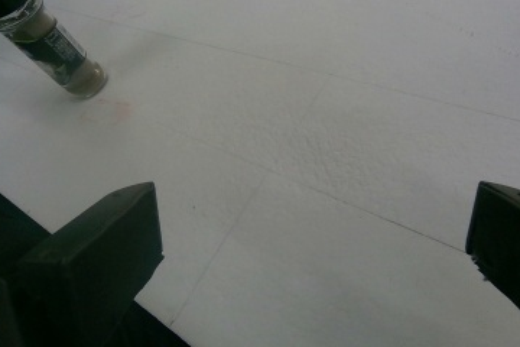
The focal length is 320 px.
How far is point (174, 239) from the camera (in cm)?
19.9
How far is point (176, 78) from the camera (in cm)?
27.5
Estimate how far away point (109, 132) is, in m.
0.260
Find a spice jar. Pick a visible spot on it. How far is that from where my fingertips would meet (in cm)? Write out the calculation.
Where the fingertips would meet: pixel (308, 191), depth ≈ 11.2 cm
Spice jar: pixel (18, 18), depth ≈ 22.2 cm
Ahead = object depth - fingertip depth = 22.2 - 11.2 = 11.0 cm
Right of the fingertips ≈ -19.8 cm
Down from the fingertips ≈ -11.7 cm
Distance = √(ahead² + right² + down²) = √(11.0² + (-19.8)² + (-11.7)²) = 25.5 cm
